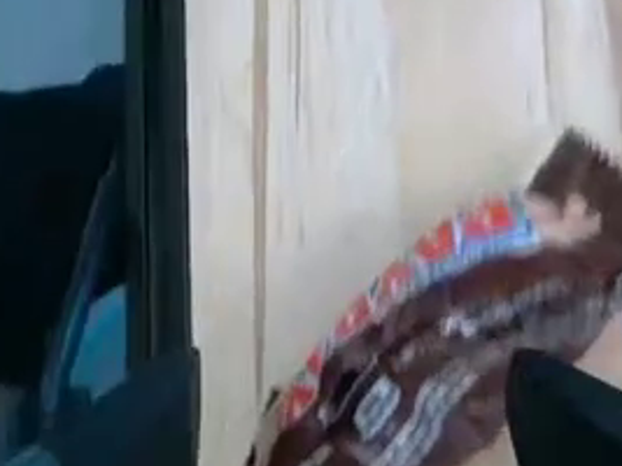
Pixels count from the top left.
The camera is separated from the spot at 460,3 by 152 mm.
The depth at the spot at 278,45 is 172 mm.
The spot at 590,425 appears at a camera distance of 81 mm.
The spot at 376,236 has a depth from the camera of 152 mm.
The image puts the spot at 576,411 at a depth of 84 mm.
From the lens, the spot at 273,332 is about 159 mm away.
